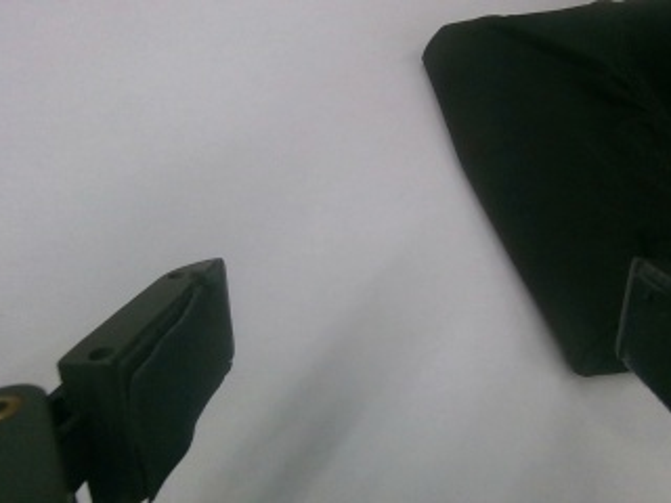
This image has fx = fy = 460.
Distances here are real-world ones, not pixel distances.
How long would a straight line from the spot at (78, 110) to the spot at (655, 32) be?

approximately 0.302 m

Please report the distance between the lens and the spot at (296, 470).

approximately 0.142 m

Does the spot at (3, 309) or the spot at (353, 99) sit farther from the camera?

the spot at (353, 99)

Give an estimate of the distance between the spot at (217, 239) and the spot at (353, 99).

approximately 0.104 m

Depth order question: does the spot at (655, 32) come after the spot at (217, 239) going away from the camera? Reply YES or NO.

YES

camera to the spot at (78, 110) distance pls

approximately 0.214 m

